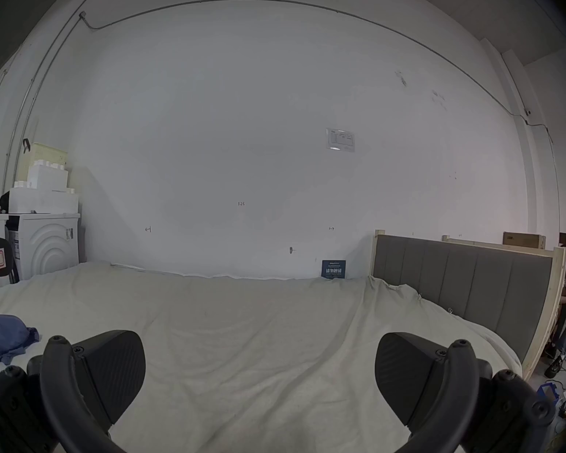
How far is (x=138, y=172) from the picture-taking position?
1.19 meters

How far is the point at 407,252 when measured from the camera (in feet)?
3.28

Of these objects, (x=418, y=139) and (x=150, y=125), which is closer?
(x=150, y=125)

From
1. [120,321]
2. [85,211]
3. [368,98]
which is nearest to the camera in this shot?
[120,321]

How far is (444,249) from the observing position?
0.73 metres

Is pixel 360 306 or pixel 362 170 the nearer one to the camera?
pixel 360 306

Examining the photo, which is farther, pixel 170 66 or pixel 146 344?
pixel 170 66

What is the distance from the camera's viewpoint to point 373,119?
4.733 ft

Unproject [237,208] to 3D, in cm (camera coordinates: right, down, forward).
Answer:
(-29.0, -11.5, 130.3)

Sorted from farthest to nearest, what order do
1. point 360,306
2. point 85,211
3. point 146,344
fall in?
point 85,211, point 360,306, point 146,344

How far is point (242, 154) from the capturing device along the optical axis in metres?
1.30

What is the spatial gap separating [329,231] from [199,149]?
41.08 inches

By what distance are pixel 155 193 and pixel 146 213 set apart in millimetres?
151

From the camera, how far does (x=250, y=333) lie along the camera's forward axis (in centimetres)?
56.9

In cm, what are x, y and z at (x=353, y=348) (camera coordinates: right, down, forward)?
(20.8, 34.4, 51.0)

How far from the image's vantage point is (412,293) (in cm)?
83.6

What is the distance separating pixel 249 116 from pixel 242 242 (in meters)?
0.87

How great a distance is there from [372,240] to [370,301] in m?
0.69

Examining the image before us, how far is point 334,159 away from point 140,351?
4.896 feet

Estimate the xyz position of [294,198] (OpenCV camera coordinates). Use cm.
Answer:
(7.5, -18.4, 135.7)

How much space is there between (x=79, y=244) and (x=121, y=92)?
1.31 metres

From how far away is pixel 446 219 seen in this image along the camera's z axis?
1580 millimetres

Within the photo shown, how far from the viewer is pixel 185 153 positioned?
1242mm
